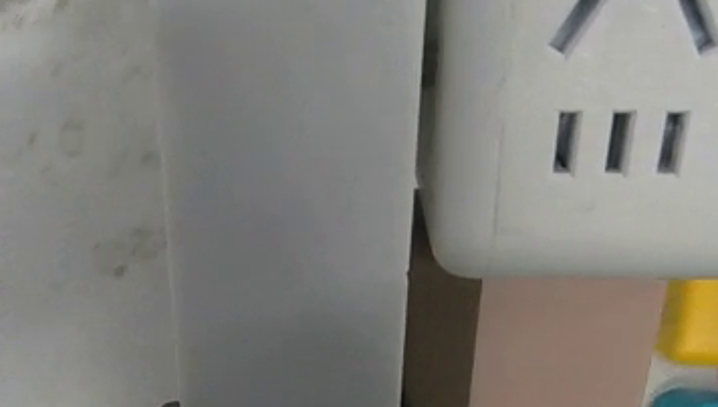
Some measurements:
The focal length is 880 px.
Let me know whether pixel (474,121) is farther from the camera than 4.5 cm. (yes/no) -> yes
What is the distance between the camera and pixel (228,5), in centimetres? -> 10.0 cm
What's the camera's distance to pixel (593,381), in centimetres? -> 14.8 cm
Given 46 cm, is pixel (19,168) nearer the camera than that? (yes/no) -> yes
what depth is pixel (150,258) at
I need it in centimetres. -> 23.2 cm
Please determine how far apart pixel (228,5) and pixel (267,377) are. I need it in centimetres. -> 4.8 cm
How far from the camera would you say pixel (267,377) is, in centimetres? -> 11.6 cm
For the log: distance between pixel (19,168) and pixel (593,381), in centimetres? -> 14.8 cm
